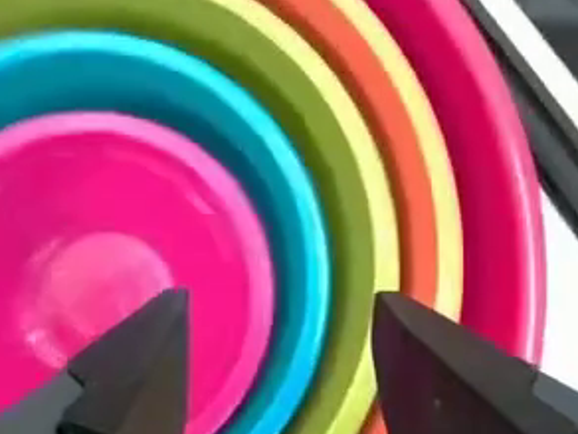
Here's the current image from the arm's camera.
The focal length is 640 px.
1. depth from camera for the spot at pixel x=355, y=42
21.0cm
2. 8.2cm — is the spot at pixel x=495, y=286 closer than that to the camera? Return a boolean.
False
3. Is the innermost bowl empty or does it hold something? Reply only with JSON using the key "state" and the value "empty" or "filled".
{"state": "empty"}
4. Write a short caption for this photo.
Colorful nested bowls below a gripper
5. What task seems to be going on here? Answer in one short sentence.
The gripper seems to be handling a set of nested bowls, perhaps stacking or unstacking them.
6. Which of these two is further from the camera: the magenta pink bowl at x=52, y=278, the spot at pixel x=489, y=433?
The magenta pink bowl at x=52, y=278
